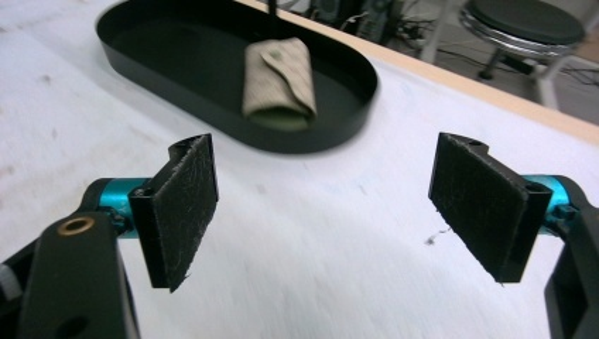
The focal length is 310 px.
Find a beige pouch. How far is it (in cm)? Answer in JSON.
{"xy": [280, 102], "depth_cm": 24.6}
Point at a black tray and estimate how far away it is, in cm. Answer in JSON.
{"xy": [175, 43], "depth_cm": 33.8}
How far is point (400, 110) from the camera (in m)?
0.302
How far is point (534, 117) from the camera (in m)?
0.321
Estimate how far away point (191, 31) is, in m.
0.358
